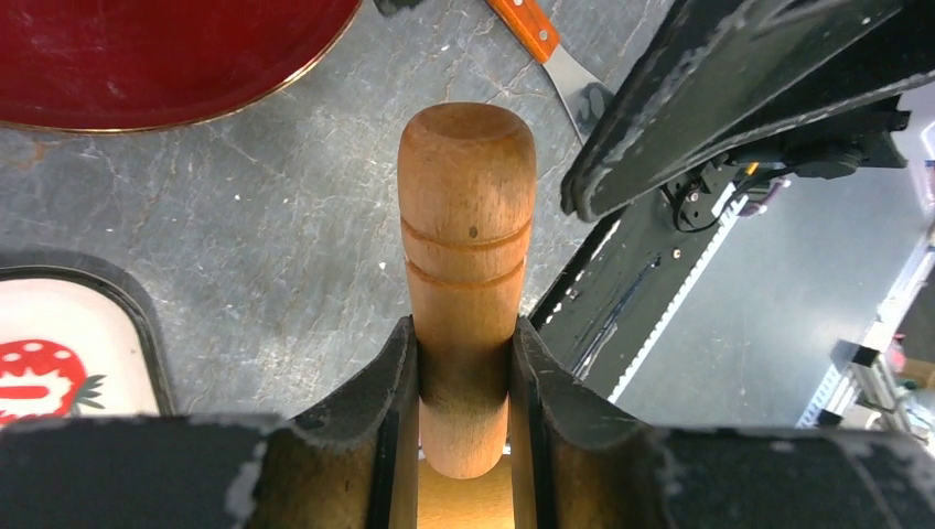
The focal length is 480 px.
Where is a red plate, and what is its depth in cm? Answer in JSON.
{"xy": [118, 65], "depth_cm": 23.1}
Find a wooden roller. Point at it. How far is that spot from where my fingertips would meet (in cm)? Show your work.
Where the fingertips would meet: at (468, 325), depth ≈ 14.9 cm
Wooden roller: at (465, 146), depth ≈ 8.6 cm
Forward = object depth - fingertip depth = 8.6 - 14.9 = -6.3 cm
Right of the fingertips ≈ 0.0 cm
Down from the fingertips ≈ -4.0 cm
Straight-line distance = sqrt(forward^2 + right^2 + down^2) = sqrt((-6.3)^2 + 0.0^2 + (-4.0)^2) = 7.5 cm
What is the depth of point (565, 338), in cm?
41.3
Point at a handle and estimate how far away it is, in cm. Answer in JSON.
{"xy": [540, 43], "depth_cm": 33.2}
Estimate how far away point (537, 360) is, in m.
0.106
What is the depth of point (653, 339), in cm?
46.6
